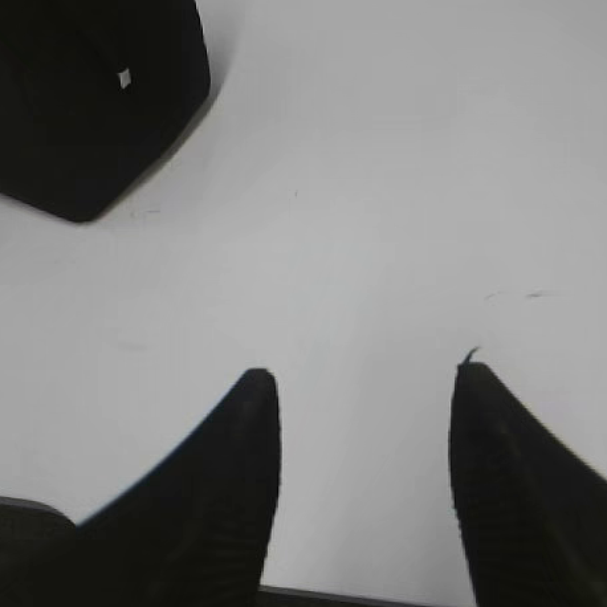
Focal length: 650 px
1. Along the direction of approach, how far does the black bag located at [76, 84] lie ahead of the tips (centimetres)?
roughly 27.6 centimetres
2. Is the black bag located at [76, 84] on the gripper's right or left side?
left
